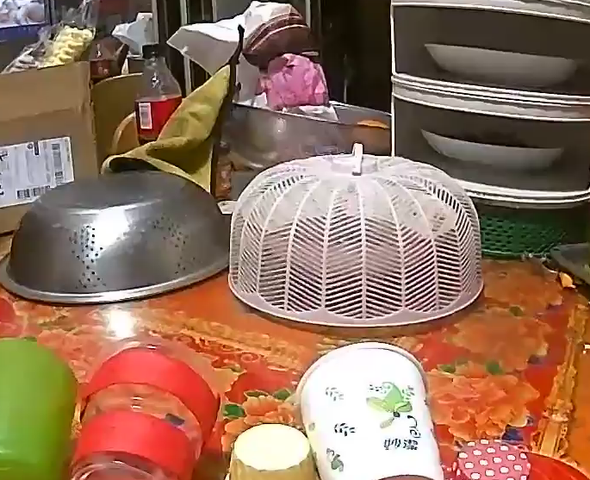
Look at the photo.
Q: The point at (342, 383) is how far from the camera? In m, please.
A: Maybe 0.30 m.
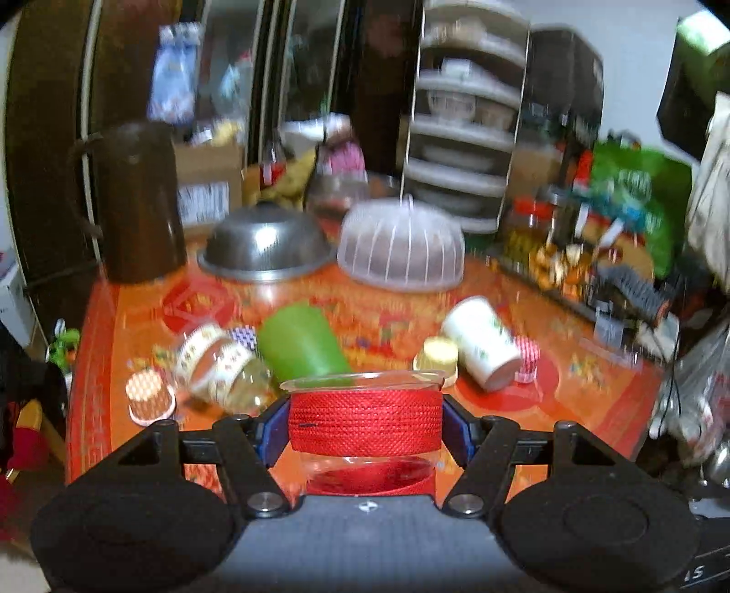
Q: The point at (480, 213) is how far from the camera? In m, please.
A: Maybe 0.69 m.
